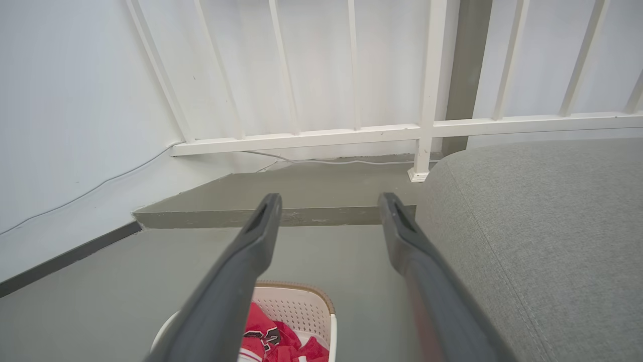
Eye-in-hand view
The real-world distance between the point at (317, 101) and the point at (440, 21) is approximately 19.8 in.
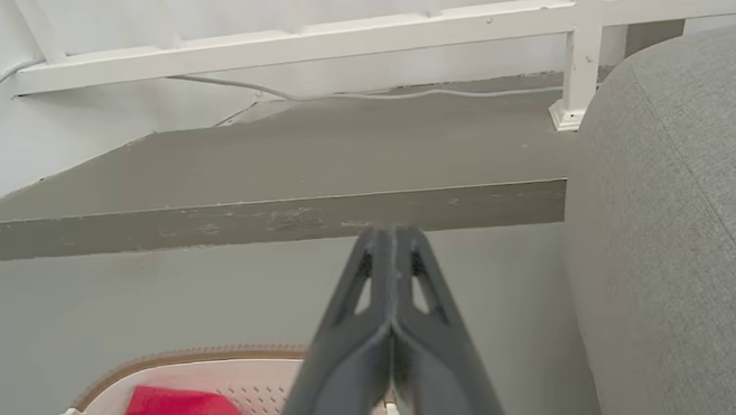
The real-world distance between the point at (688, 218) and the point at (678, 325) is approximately 2.5 in.
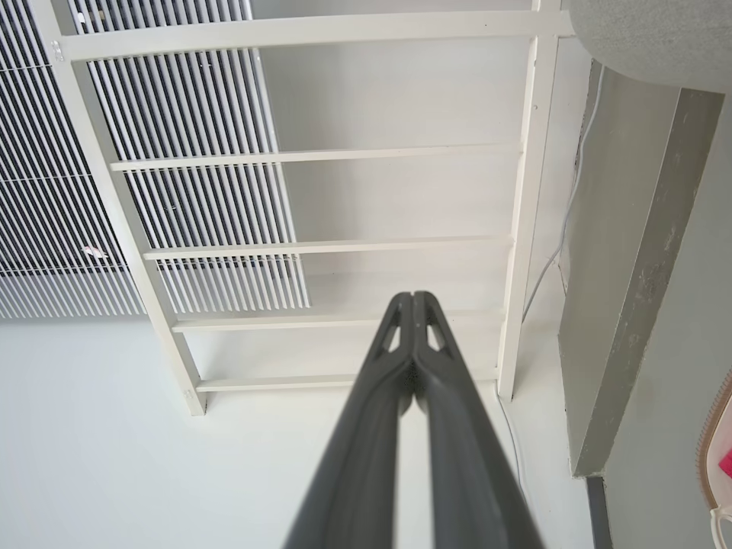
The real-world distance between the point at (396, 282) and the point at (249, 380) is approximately 19.6 in.
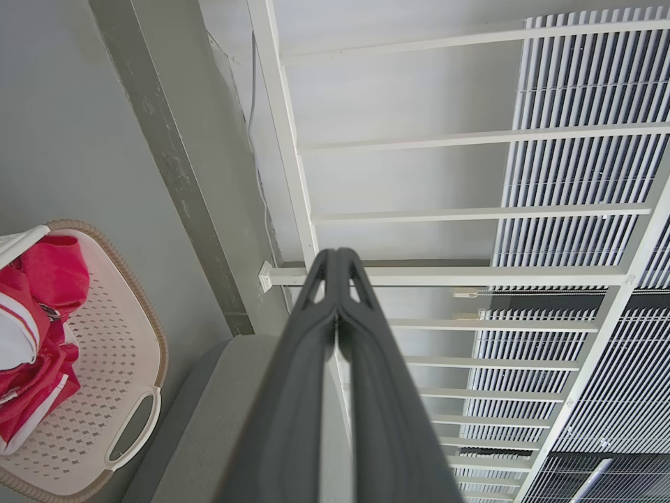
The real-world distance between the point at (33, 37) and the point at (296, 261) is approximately 35.9 in.
